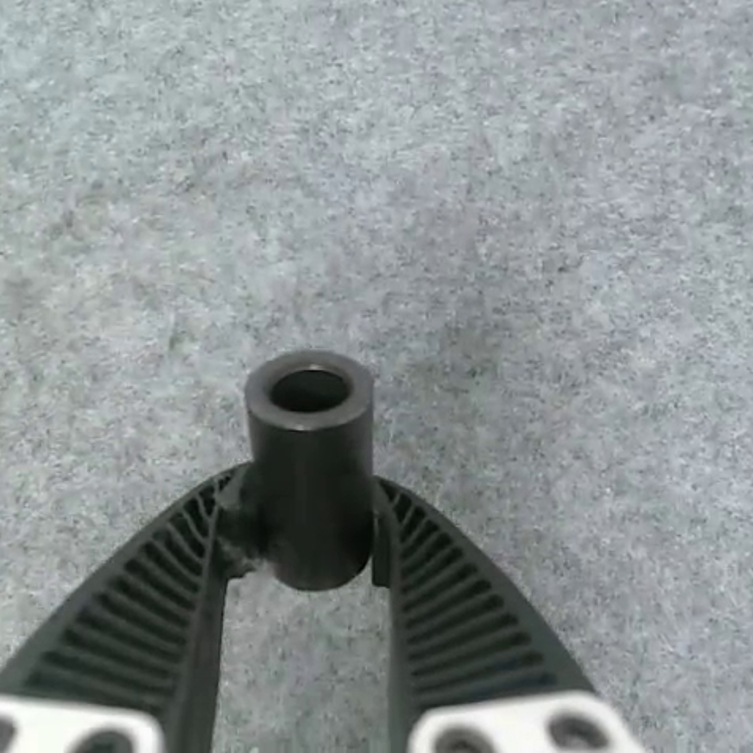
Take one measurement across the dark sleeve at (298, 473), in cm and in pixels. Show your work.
Physical size ≈ 4.1 cm
Edges: (298, 351), (298, 589)
Size in the image = 589 − 351 = 238 px
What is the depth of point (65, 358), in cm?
26.1
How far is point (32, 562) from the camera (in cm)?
23.4
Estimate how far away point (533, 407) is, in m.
0.253
